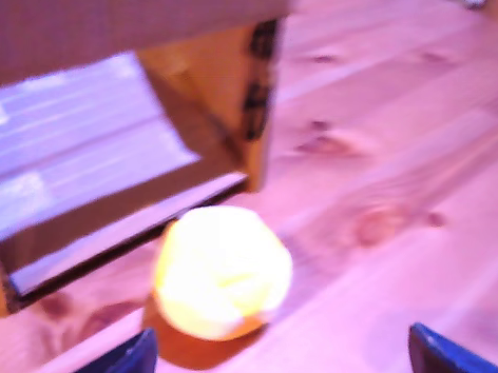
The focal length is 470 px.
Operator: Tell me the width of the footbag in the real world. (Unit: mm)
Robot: 55 millimeters
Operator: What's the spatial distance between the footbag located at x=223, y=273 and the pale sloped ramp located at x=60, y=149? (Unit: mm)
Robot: 137 millimeters
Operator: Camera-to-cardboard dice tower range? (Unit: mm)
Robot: 156 millimeters
